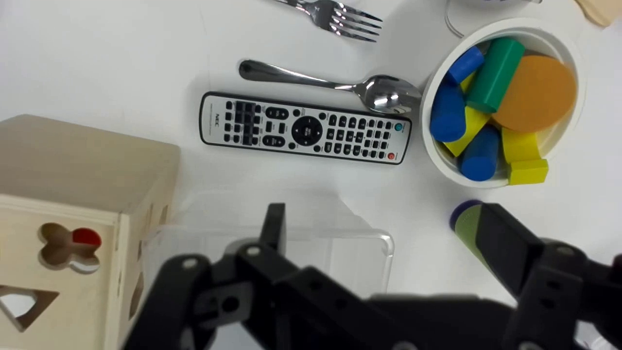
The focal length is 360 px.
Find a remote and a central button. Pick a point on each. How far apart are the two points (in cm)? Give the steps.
Remote: pixel (253, 123), depth ≈ 33.8 cm
Central button: pixel (307, 130), depth ≈ 34.8 cm
Difference across the image ≈ 5.1 cm
Depth difference = 34.8 - 33.8 = 1.0 cm
Straight-line distance = √(difference across the image² + depth difference²) = √(5.1² + 1.0²) = 5.2 cm
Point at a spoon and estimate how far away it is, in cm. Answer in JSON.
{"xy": [387, 94], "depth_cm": 35.0}
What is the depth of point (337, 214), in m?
0.342
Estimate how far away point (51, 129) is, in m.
0.310
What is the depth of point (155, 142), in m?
0.346
